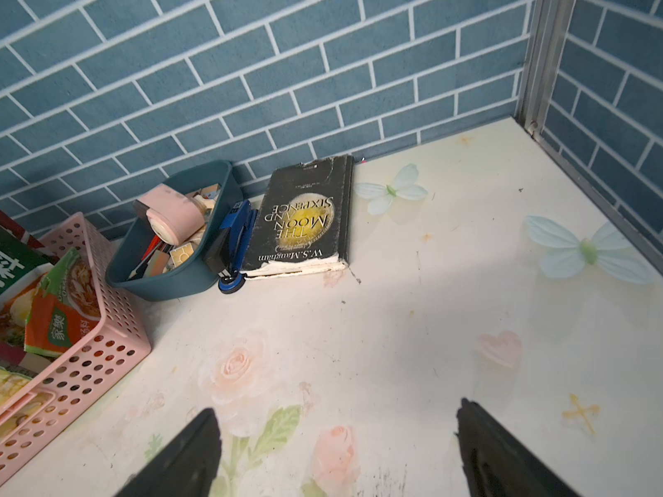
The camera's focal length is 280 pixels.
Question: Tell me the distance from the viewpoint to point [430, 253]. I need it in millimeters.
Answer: Approx. 343 mm

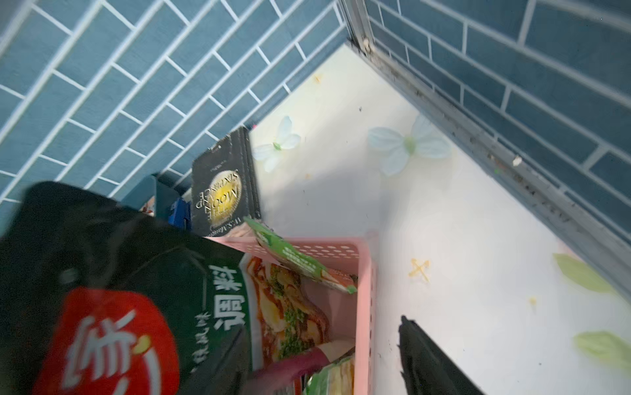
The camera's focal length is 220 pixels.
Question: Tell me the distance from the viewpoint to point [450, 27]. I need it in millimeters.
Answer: Approx. 256 mm

